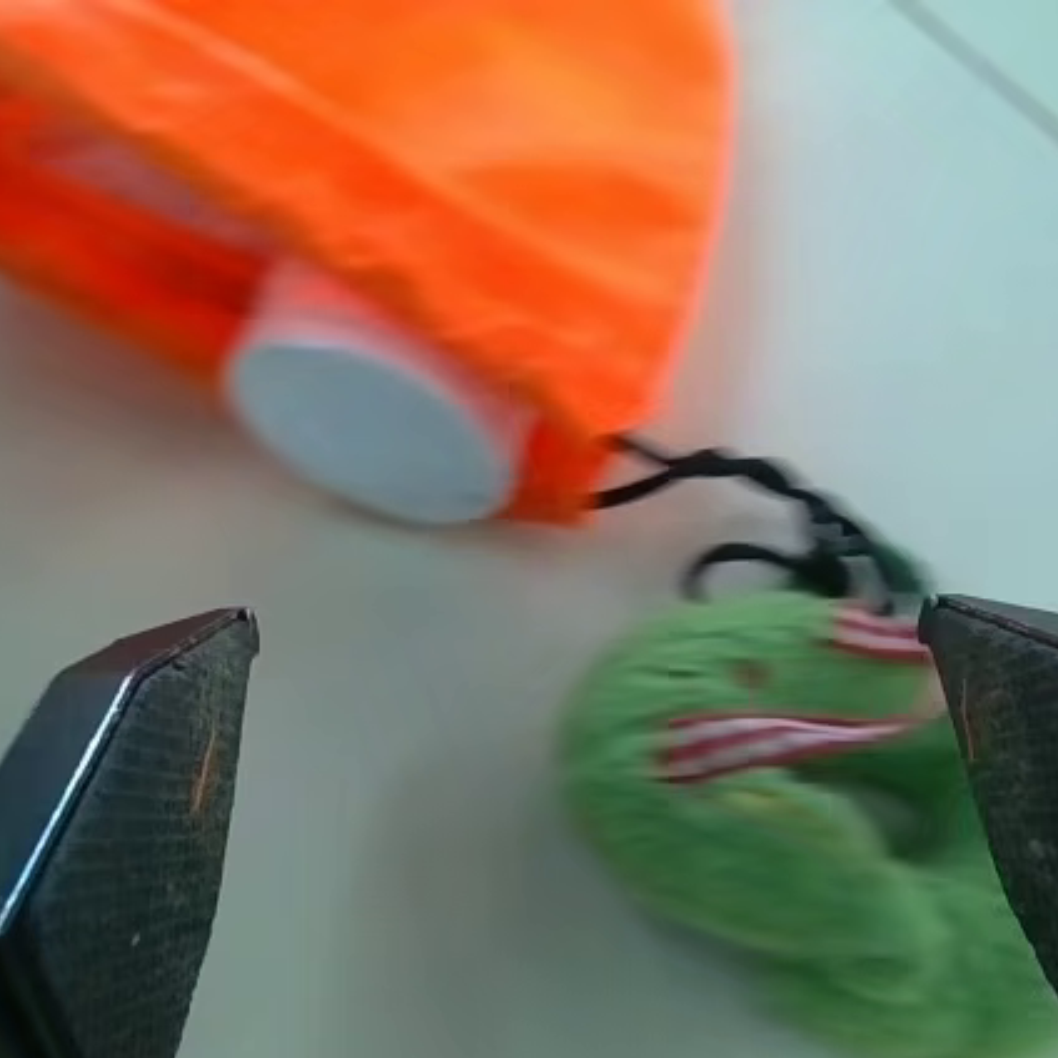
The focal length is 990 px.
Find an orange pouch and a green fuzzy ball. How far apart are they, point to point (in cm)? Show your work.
Orange pouch: pixel (228, 123), depth ≈ 12.2 cm
Green fuzzy ball: pixel (889, 946), depth ≈ 11.2 cm
Offset across the image ≈ 12.6 cm
Depth offset = 12.2 - 11.2 = 1.0 cm
Straight-line distance = √(offset across the image² + depth offset²) = √(12.6² + 1.0²) = 12.6 cm
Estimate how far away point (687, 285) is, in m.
0.155
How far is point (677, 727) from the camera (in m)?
0.124
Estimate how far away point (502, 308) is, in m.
0.132
